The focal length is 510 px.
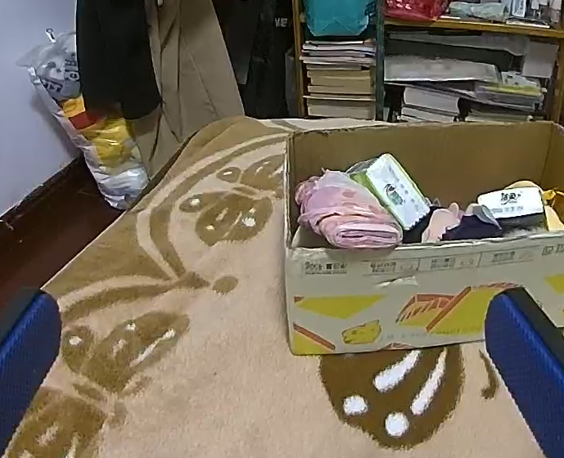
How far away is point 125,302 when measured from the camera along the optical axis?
43.7cm

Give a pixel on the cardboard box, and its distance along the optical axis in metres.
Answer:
[453,293], 0.325 metres

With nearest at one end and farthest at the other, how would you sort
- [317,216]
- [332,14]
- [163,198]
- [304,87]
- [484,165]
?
[317,216] < [484,165] < [163,198] < [332,14] < [304,87]

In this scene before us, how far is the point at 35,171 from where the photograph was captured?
1.239m

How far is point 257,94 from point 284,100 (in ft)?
0.246

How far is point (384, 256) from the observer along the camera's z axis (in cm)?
29.8

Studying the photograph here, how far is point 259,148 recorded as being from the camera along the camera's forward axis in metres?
0.657

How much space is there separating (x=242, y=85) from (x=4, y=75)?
61.7 cm

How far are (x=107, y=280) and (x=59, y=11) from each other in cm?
100.6

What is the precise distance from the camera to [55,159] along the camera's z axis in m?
1.293

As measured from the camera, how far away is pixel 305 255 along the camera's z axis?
0.986 ft

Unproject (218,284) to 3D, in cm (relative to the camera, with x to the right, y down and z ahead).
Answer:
(-5.5, 5.0, 44.6)

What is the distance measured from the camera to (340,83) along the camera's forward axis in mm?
1207

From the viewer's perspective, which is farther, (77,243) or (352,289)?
(77,243)

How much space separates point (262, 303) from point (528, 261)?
21.0cm

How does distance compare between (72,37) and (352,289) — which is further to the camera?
(72,37)

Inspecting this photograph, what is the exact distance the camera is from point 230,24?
1.214 m

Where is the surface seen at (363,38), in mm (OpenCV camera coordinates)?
(197, -451, 1137)
